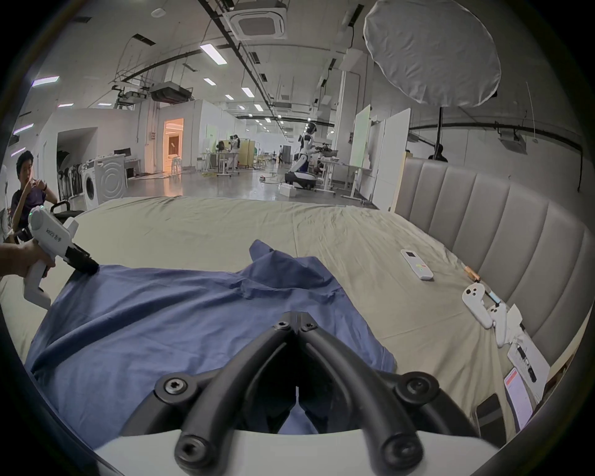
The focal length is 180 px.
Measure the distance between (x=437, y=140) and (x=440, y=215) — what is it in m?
0.85

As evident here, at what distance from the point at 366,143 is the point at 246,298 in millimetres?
3920

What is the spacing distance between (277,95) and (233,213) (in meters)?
7.69

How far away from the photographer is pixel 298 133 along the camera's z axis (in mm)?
6089

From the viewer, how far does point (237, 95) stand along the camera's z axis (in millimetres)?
5402

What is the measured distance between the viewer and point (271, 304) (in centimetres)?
27.6

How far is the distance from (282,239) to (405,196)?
0.74 metres

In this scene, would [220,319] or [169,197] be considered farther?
[169,197]

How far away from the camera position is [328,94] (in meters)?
5.30

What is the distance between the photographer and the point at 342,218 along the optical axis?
0.73m

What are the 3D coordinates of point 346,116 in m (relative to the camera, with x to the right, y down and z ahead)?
(1.573, -3.902, 4.659)

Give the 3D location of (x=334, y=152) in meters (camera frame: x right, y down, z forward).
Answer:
(0.836, -1.945, 3.644)

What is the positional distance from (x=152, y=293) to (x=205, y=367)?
180 mm

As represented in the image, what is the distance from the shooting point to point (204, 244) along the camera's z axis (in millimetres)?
421

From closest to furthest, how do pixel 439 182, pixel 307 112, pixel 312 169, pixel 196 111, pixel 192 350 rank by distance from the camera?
pixel 192 350
pixel 439 182
pixel 312 169
pixel 196 111
pixel 307 112

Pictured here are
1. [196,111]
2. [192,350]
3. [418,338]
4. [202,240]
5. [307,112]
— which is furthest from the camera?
[307,112]

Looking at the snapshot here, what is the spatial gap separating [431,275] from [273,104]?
7962mm

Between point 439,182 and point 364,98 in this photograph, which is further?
point 364,98

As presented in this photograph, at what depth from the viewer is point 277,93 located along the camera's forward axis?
18.503 ft

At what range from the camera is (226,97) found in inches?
211.53

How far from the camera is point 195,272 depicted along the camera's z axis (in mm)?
306

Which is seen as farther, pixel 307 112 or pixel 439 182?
pixel 307 112

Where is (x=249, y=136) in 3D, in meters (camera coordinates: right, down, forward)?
(-1.921, -4.069, 6.125)
